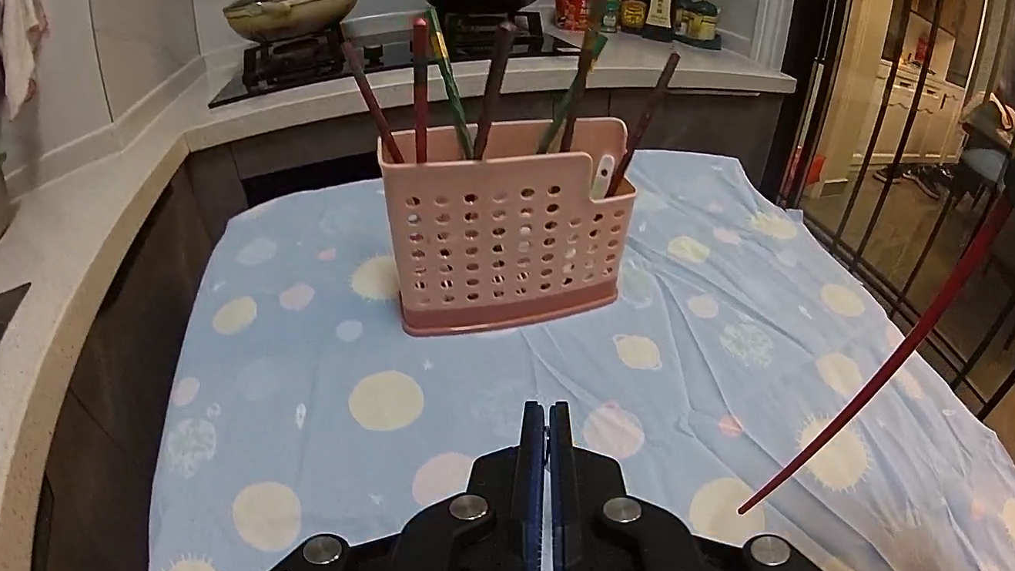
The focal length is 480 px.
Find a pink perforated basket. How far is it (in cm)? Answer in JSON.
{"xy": [500, 240], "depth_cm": 32.8}
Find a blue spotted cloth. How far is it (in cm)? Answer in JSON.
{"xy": [307, 418], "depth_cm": 29.3}
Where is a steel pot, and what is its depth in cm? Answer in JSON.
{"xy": [295, 8], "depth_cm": 69.1}
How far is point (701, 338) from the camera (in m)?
0.379
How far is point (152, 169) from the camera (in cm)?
47.8
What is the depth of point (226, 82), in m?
0.806
